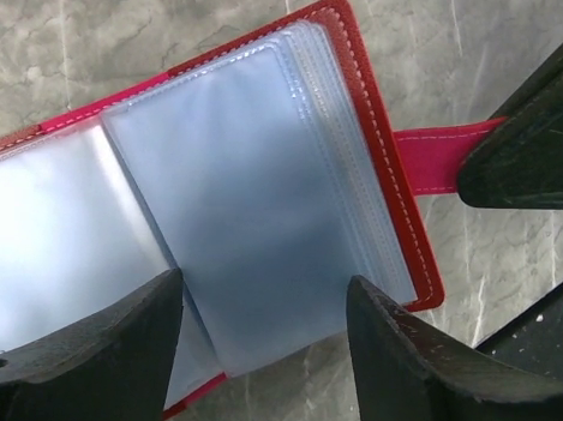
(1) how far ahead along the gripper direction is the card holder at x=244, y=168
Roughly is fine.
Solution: 2 cm
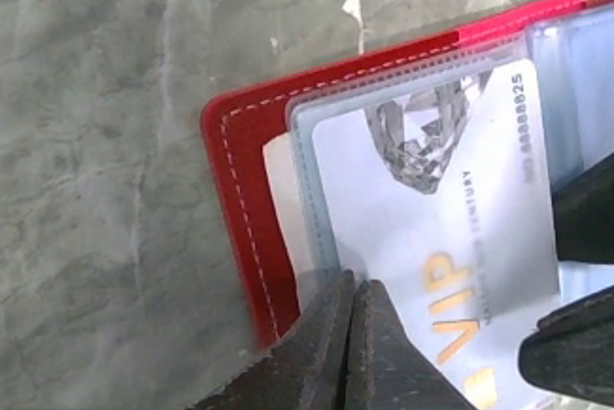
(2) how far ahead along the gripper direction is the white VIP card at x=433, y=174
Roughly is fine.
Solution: 2 cm
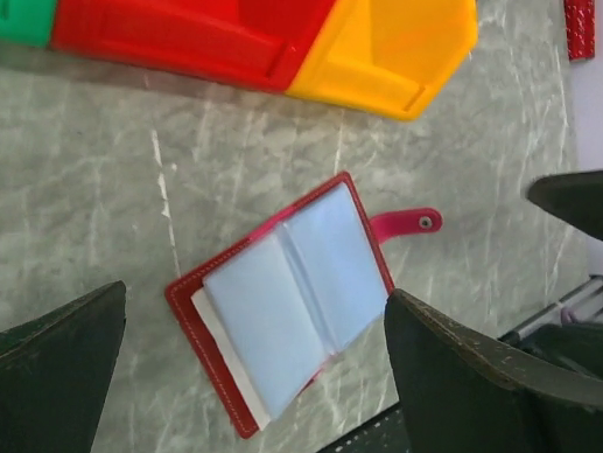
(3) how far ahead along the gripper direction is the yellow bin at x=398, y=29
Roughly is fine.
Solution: 24 cm
